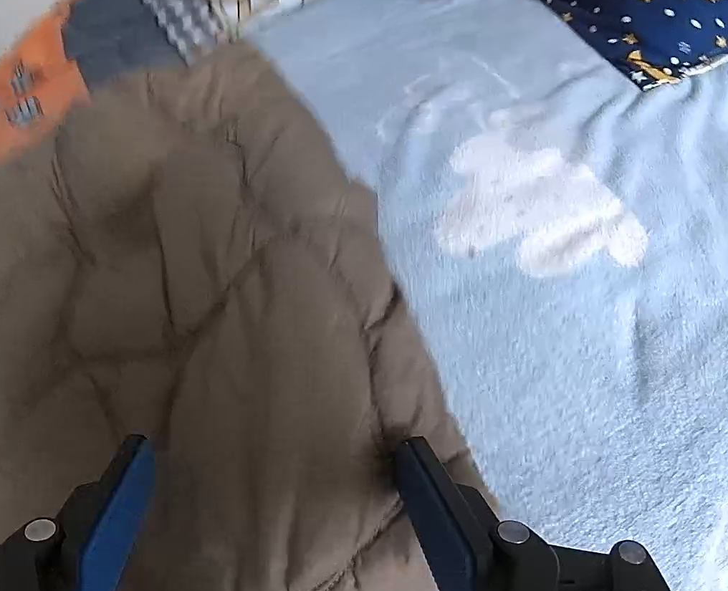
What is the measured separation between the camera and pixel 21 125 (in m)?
0.39

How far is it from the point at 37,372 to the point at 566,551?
176 millimetres

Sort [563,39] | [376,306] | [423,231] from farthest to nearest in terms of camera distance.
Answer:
[563,39] → [423,231] → [376,306]

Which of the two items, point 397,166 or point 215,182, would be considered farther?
point 397,166

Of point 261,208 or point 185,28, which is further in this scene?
point 185,28

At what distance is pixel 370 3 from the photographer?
427 millimetres

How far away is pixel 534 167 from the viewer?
245 millimetres

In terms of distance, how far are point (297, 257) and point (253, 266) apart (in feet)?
0.05

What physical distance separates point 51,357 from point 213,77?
155 mm

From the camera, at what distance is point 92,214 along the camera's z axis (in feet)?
0.59

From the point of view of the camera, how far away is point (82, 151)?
7.00 inches

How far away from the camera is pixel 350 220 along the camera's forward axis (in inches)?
5.85

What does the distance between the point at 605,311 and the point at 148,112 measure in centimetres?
24.4

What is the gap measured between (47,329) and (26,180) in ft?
0.34

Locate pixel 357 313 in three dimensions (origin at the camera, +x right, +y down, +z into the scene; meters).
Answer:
(-0.002, 0.005, 0.127)

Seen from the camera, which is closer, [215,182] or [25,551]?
[25,551]

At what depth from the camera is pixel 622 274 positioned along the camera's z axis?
0.654 ft

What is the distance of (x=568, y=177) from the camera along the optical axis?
23.8cm

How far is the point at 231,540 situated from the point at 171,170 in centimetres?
15.7

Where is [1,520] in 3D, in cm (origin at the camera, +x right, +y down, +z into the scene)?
(-12.9, 8.3, 10.4)

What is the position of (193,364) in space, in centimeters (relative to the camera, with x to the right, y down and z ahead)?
(-5.4, 2.2, 13.1)

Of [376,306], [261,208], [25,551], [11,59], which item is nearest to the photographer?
[25,551]

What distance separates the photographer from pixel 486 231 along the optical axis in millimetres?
227
